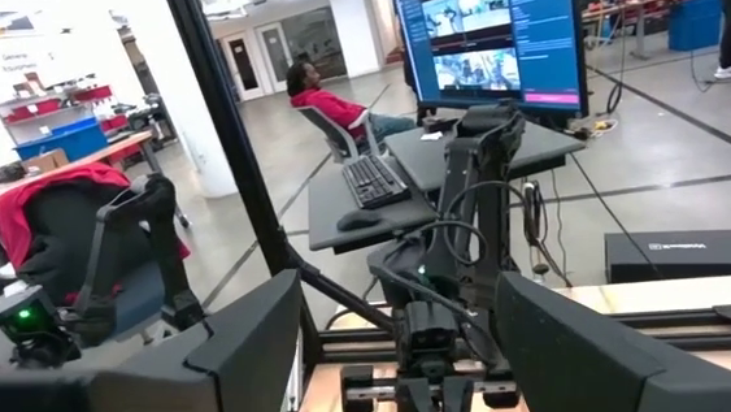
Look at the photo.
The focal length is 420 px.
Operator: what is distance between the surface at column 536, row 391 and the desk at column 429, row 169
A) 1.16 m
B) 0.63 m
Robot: A
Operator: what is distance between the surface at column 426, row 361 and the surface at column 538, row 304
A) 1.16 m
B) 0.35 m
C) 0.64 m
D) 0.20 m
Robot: B
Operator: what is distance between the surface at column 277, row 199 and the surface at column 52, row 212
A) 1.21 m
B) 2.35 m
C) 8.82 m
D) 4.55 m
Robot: B
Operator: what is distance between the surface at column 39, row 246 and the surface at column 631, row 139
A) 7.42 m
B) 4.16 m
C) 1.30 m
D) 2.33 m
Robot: B
